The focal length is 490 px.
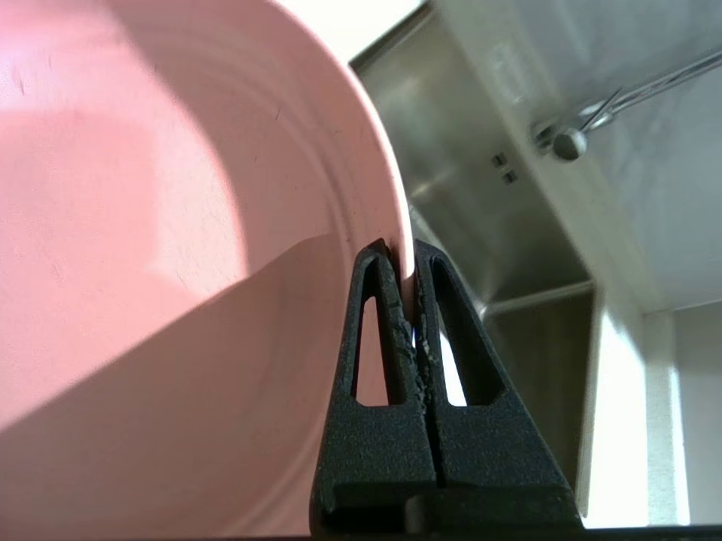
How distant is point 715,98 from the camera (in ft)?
2.010

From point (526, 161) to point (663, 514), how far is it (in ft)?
1.654

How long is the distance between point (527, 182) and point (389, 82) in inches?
9.86

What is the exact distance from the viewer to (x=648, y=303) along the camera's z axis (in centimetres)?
86.6

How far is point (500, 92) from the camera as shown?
0.686m

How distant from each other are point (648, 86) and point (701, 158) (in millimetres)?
137

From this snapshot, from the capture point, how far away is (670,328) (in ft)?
2.752

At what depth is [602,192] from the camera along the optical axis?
76.7 centimetres

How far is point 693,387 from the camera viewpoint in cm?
73.7

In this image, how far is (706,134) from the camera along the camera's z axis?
647 millimetres

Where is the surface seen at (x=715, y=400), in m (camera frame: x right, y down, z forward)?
(0.521, 0.192, 0.698)

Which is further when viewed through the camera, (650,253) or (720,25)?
(650,253)

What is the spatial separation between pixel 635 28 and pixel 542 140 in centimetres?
17.3

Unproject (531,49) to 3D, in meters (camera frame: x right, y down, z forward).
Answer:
(0.241, -0.312, 0.686)

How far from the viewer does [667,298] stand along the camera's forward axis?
2.770 feet

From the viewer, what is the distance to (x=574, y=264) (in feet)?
2.585

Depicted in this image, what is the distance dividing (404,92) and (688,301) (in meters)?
0.609

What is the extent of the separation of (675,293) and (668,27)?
0.448 meters

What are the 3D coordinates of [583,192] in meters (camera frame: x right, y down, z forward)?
(0.353, -0.123, 0.764)
